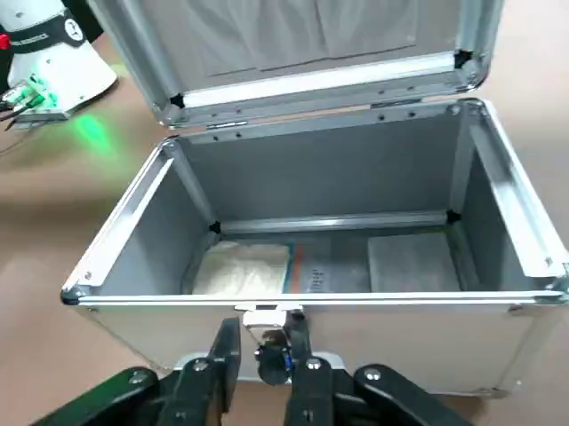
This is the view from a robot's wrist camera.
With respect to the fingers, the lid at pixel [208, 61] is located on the left.
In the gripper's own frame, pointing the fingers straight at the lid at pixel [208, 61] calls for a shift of 55 mm to the left and 164 mm up.
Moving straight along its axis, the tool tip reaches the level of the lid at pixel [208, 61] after 144 mm.
